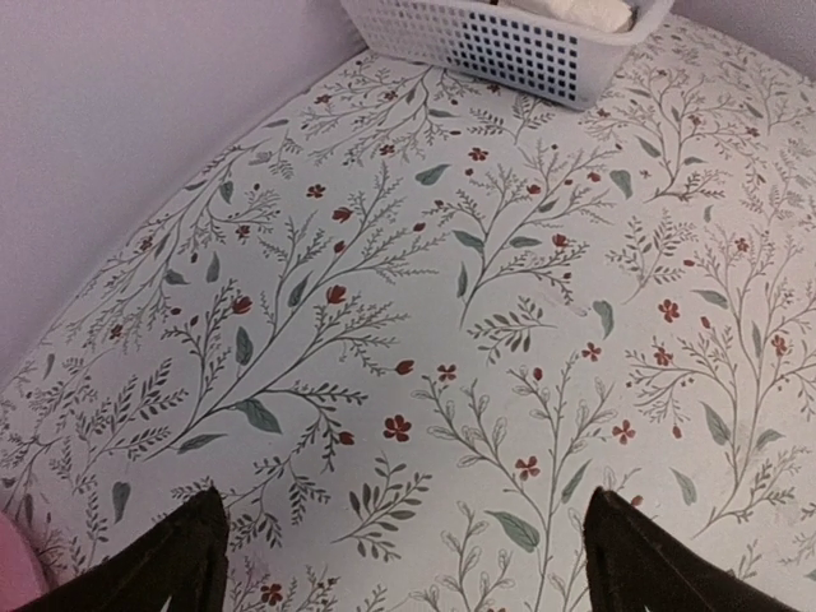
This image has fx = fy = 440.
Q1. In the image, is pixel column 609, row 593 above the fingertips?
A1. No.

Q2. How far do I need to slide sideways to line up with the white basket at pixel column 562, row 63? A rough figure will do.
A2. 5 inches to the right, roughly.

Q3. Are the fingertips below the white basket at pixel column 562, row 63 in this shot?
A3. Yes.

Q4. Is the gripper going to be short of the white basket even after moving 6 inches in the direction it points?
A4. yes

